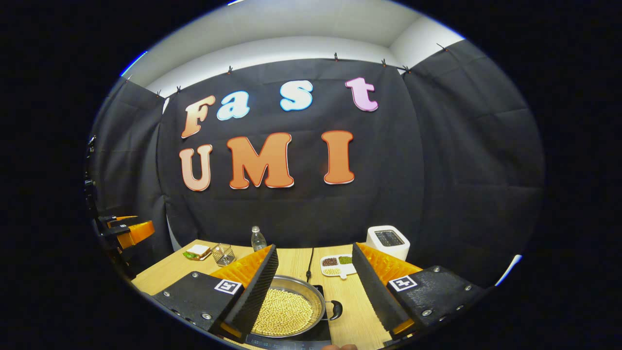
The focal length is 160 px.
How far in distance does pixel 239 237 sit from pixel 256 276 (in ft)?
2.936

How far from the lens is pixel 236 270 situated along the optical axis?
84 mm

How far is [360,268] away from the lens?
106 mm

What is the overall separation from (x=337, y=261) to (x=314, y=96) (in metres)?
0.979

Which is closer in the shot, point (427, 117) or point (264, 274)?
point (264, 274)

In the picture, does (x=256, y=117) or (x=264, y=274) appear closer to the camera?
(x=264, y=274)

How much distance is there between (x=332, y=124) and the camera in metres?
0.797

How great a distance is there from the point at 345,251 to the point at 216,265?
2.126 feet

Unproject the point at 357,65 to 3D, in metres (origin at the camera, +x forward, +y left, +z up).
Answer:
(0.792, -0.328, 0.925)

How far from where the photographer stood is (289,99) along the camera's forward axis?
799 mm

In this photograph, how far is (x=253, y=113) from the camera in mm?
800

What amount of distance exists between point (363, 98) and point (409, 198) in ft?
2.438

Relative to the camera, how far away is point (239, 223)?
80.8 cm

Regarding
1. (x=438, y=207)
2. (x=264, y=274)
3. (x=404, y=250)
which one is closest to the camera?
(x=264, y=274)

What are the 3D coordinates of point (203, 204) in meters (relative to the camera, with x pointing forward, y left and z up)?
(0.819, 0.700, -0.189)

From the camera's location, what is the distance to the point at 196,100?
79.4 cm

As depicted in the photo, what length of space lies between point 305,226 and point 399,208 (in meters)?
0.559

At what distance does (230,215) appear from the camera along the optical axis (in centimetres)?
80.9

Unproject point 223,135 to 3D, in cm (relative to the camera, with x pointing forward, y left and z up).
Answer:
(80.4, 53.6, 29.6)

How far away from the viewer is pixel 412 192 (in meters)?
0.793

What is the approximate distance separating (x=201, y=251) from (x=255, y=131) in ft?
2.678

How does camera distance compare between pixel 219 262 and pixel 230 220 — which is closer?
pixel 219 262

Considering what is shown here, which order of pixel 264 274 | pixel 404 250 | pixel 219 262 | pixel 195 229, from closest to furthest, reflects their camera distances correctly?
pixel 264 274 → pixel 404 250 → pixel 219 262 → pixel 195 229
